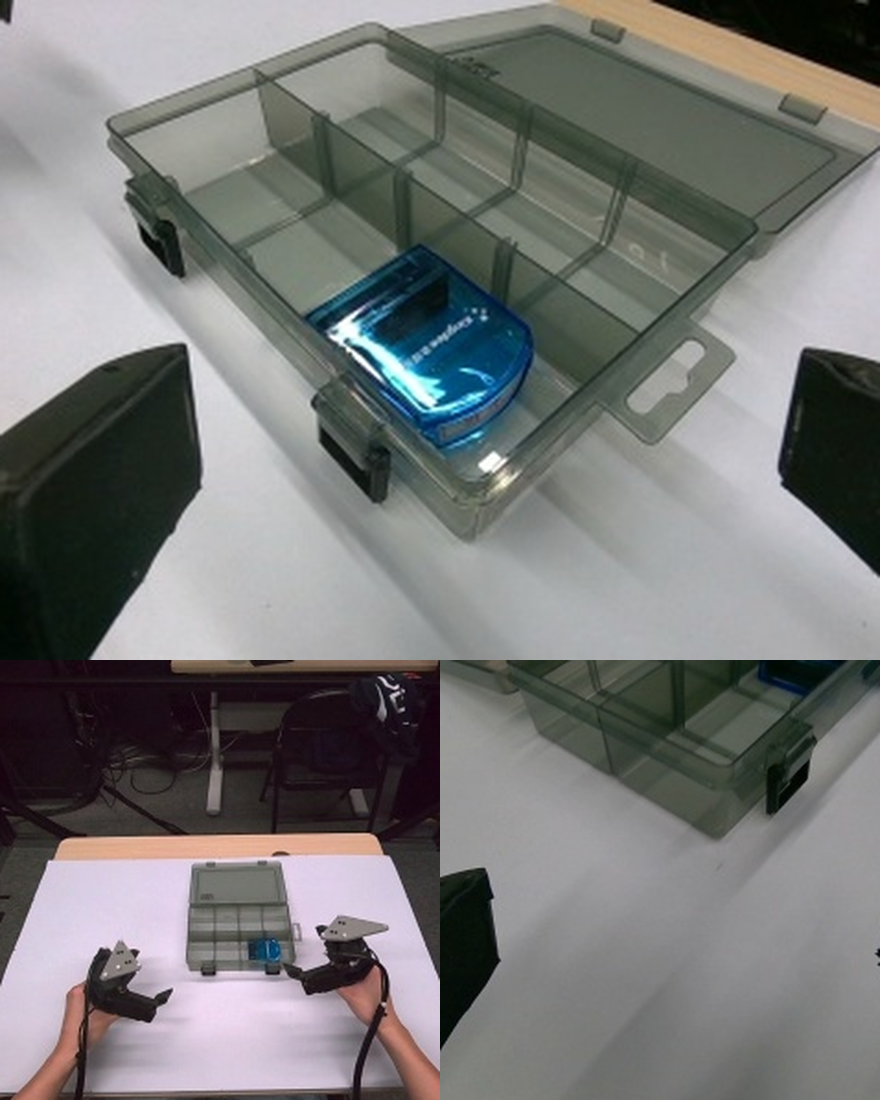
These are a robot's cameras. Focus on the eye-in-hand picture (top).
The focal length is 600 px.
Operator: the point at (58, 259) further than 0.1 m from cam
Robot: yes
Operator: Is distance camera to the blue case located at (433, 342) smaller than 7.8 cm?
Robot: no
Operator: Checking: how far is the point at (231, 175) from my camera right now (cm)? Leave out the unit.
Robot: 26.5
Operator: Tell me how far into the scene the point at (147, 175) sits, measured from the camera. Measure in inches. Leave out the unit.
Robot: 8.0
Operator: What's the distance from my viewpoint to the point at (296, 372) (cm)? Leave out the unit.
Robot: 20.0
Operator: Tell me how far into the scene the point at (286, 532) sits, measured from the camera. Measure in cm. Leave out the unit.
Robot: 16.6
